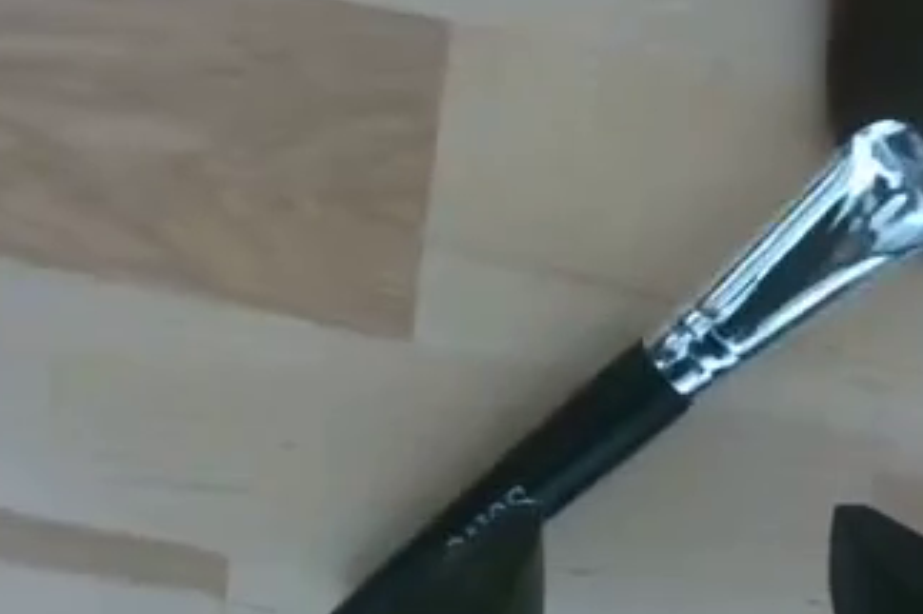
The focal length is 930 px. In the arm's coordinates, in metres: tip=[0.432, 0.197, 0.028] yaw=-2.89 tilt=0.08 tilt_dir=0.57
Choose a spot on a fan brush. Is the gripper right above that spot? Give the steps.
Fan brush: pixel (784, 318)
Spot straight below the gripper: (687, 423)
Gap right in the image ≈ 0.011 m
Gap up in the image ≈ 0.020 m
Image right, in the arm's axes = (cos(yaw), sin(yaw)) = (cos(-2.89), sin(-2.89)) = (-0.969, -0.249)
Image up, in the arm's axes = (-sin(yaw), cos(yaw)) = (0.249, -0.969)
Move = gap right * image right + gap up * image up = 0.011 * (-0.969, -0.249) + 0.020 * (0.249, -0.969) = (-0.006, -0.022) m
Target = tip + move = (0.432, 0.197) + (-0.006, -0.022) = (0.426, 0.175) m
Length of the move = sqrt((-0.006)^2 + (-0.022)^2) = 0.023 m
Lined up (within 0.02 m)? 0.023 >= 0.02, so no
